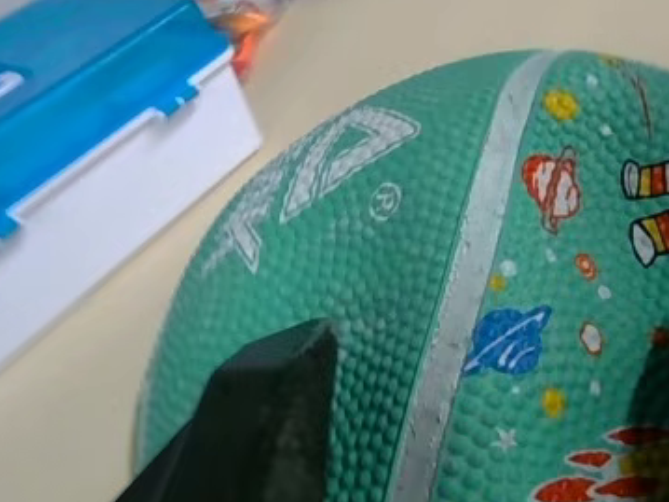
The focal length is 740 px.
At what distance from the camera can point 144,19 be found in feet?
1.367

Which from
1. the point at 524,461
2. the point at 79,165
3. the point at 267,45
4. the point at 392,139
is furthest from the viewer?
the point at 267,45

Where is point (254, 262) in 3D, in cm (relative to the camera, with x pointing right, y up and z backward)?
(-1.3, -0.2, -12.2)

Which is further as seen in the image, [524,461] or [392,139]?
[392,139]

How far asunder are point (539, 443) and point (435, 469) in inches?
0.51

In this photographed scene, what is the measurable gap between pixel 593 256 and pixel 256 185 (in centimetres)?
6.6

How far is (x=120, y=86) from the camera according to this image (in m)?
0.414

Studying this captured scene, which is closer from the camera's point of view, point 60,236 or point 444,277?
point 444,277

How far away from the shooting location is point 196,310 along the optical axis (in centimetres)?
13.0

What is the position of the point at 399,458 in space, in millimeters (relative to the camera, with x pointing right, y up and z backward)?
(8, -25, -88)

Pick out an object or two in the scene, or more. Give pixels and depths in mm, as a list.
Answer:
- ball (587, 344): 91 mm

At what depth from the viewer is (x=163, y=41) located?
0.420 meters

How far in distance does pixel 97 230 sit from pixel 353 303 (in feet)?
1.095

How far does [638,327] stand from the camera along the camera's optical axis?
92mm

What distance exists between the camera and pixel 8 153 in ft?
1.244

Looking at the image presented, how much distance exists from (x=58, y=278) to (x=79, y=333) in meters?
0.033

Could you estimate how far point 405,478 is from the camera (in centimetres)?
8.7

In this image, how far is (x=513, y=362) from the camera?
90 millimetres
